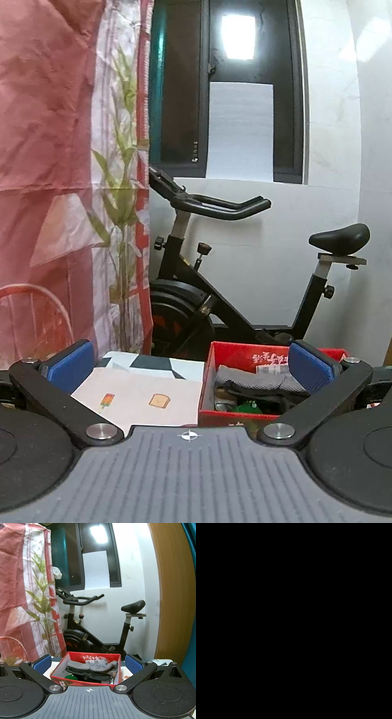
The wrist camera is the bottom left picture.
Q: What's the depth of the labelled white packet at (96,661) in this frame in millimeters?
A: Around 614 mm.
Q: How far away from the viewer does the red box at (115,671) sit in millimeters?
A: Around 513 mm.
Q: Where along the depth axis is the spot at pixel (68,564), counting from the camera in millimeters?
A: Around 1494 mm.
Q: How far into the scene is the spot at pixel (73,574), counting from the camera in millimeters?
A: Around 1510 mm.
Q: Let me know the depth of the spot at pixel (122,561). Report lengths in millimeters.
A: Around 1189 mm.
